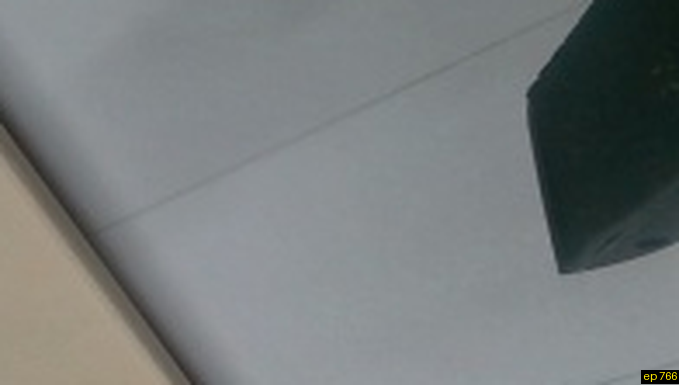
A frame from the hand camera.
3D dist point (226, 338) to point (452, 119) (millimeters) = 89
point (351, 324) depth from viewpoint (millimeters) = 204
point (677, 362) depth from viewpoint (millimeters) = 200
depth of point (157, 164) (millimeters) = 186
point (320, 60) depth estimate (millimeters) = 169
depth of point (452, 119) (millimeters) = 173
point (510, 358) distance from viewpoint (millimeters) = 204
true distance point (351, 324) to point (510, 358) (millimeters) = 42
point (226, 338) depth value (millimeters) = 211
